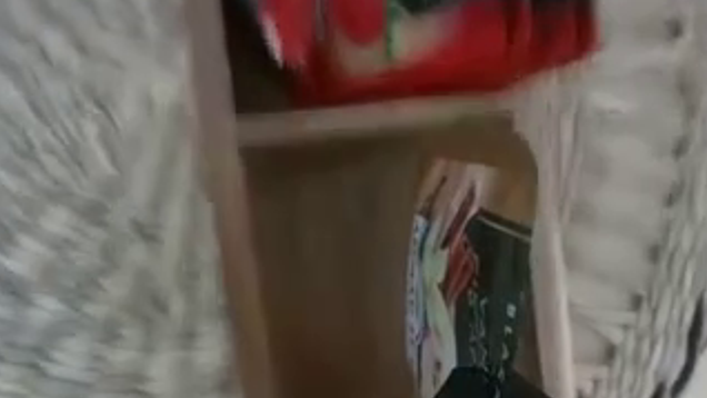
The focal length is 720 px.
Farther one, point (72, 212) or the held sachet at (459, 299)? Tell me briefly.
Point (72, 212) lies farther out.

I need to know if point (143, 136) is closer than 10 cm to the camera.
no

Can you tell how far point (356, 38) is from the camera? Tell me briefly.
Estimated at 16.3 cm.

does point (605, 236) exceed 50 cm in distance from the camera
no

